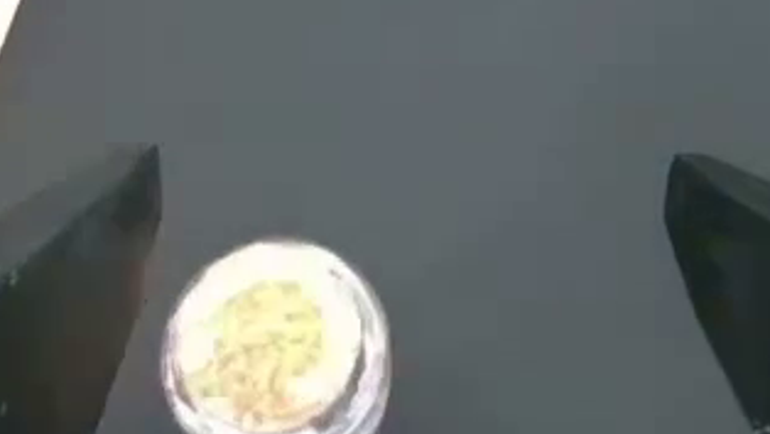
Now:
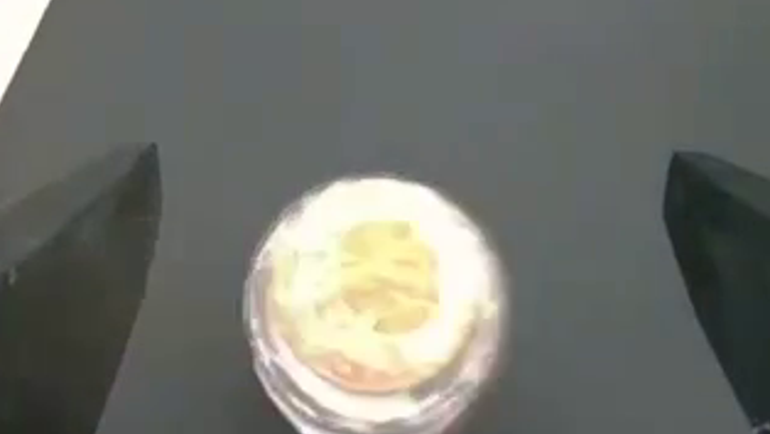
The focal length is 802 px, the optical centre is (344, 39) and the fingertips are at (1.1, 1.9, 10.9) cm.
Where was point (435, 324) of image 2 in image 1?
[321, 368]
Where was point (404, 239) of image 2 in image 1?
[293, 295]
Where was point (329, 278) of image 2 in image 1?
[228, 337]
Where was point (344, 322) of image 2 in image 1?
[243, 375]
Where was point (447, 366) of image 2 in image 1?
[339, 401]
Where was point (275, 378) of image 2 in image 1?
[194, 430]
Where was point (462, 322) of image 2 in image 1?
[346, 363]
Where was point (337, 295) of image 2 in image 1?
[235, 351]
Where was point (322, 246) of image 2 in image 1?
[220, 310]
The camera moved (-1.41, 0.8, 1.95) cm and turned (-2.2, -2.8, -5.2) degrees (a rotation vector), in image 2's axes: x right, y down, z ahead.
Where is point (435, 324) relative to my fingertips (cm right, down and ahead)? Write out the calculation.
Match in image 1: (321, 368)
Lens distortion: small
Without the rotation = (321, 368) rotated by (2.2, 2.8, 5.2) degrees = (332, 331)
Disparity in x = 332 - 435 = -103 px
Pixels from centre = 332 - 344 = -12 px
Depth = (focal length * move right - pixels from centre * move ahead) / disparity = (802 * (-1.41) - (-12) * 1.95) / (-103) = (-1130.82 - (-23.4)) / (-103) = -1107.42 / (-103) = 10.8 cm
Right of the camera = (x - centre x) * depth / focal length = (435 - 344) * 10.8 / 802 = 1.2 cm
Down from the camera = (y - centre y) * depth / focal length = (324 - 39) * 10.8 / 802 = 3.8 cm
From the fingertips = (right, down, depth) - fingertips = (1.2, 3.8, 10.8) - (1.1, 1.9, 10.9) = (0.1, 1.9, -0.1) cm
Between the fingers? no
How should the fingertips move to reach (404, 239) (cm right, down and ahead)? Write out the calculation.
Match in image 1: (293, 295)
Lens distortion: small
Without the rotation = (293, 295) rotated by (2.2, 2.8, 5.2) degrees = (311, 257)
Disparity in x = 311 - 404 = -93 px
Pixels from centre = 311 - 344 = -33 px
Depth = (focal length * move right - pixels from centre * move ahead) / disparity = (802 * (-1.41) - (-33) * 1.95) / (-93) = (-1130.82 - (-64.35)) / (-93) = -1066.47 / (-93) = 11.5 cm
Right of the camera = (x - centre x) * depth / focal length = (404 - 344) * 11.5 / 802 = 0.9 cm
Down from the camera = (y - centre y) * depth / focal length = (239 - 39) * 11.5 / 802 = 2.9 cm
From the fingertips = (right, down, depth) - fingertips = (0.9, 2.9, 11.5) - (1.1, 1.9, 10.9) = (-0.2, 1.0, 0.6) cm
Between the fingers? maybe
